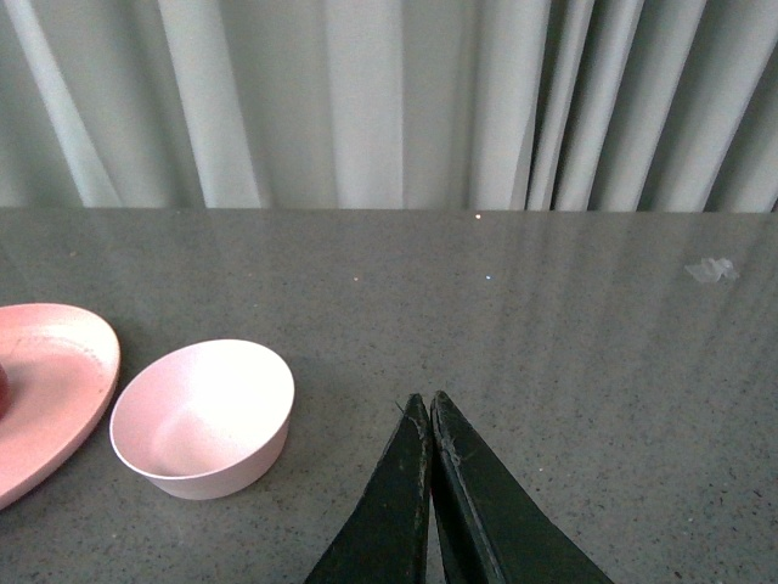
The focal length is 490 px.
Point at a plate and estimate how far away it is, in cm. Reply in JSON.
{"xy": [57, 347], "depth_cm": 42.9}
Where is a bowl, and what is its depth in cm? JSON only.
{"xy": [201, 420], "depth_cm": 36.4}
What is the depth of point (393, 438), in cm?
8.4
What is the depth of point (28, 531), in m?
0.299
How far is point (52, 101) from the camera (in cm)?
58.8
